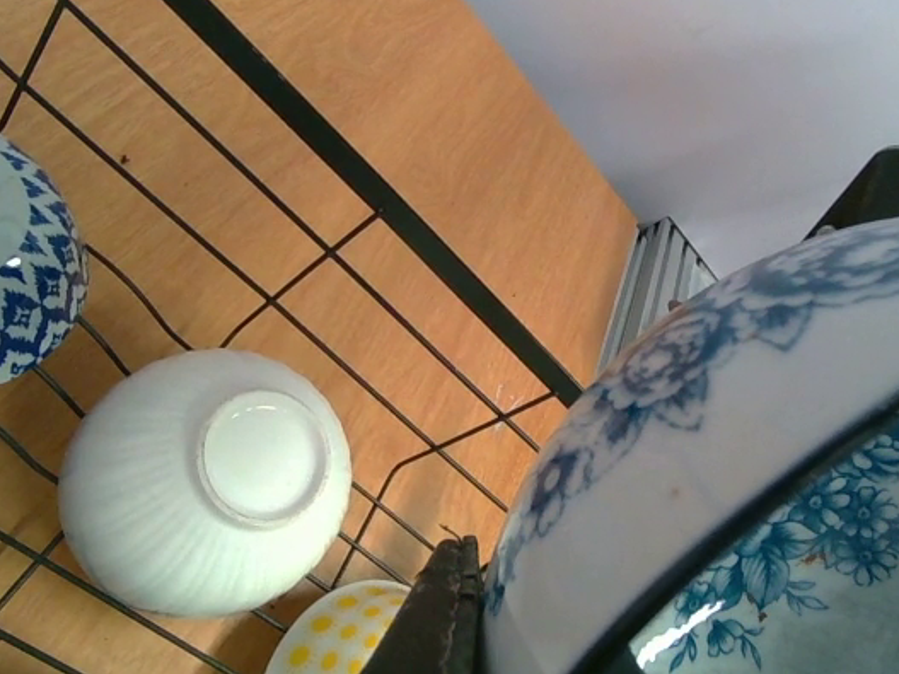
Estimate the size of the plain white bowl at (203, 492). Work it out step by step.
Physical size ≈ 10.5 cm
Edge pixels: (205, 352), (205, 615)
Apparent size = 615 − 352 = 263 px
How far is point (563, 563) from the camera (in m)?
0.064
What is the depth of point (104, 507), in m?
0.243
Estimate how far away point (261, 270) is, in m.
0.394
